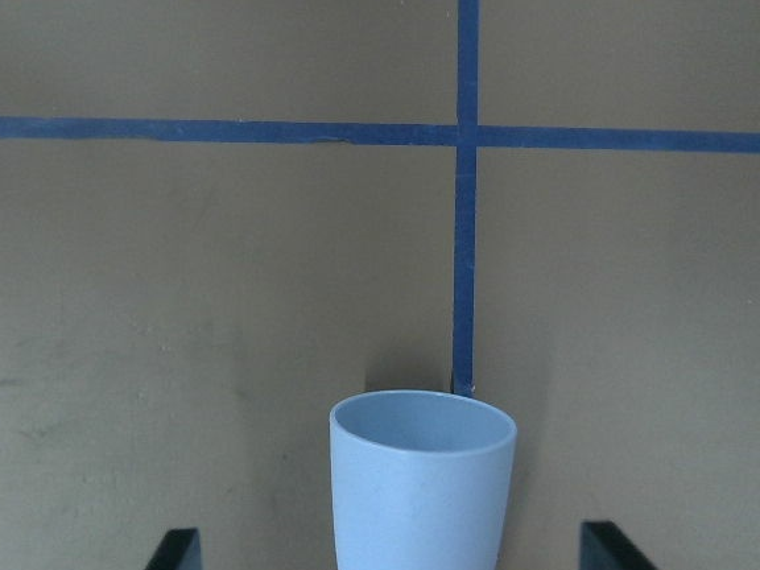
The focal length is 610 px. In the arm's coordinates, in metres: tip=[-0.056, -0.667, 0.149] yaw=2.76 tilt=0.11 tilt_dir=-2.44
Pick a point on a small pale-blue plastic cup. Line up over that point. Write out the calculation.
Small pale-blue plastic cup: at (421, 459)
Spot straight below the gripper: (363, 465)
Gap right in the picture ≈ 0.020 m
Gap up in the picture ≈ 0.005 m
Picture right, in the arm's axes = (cos(yaw), sin(yaw)) = (cos(2.76), sin(2.76)) = (-0.928, 0.372)
Picture up, in the arm's axes = (-sin(yaw), cos(yaw)) = (-0.372, -0.928)
Move = gap right × picture right + gap up × picture up = 0.020 × (-0.928, 0.372) + 0.005 × (-0.372, -0.928) = (-0.020, 0.003) m
Target = tip + move = (-0.056, -0.667) + (-0.020, 0.003) = (-0.076, -0.664) m
Length of the move = √((-0.020)² + 0.003²) = 0.02022 m
Already lined up (within 0.02 m)? 0.02022 ≥ 0.02, so no
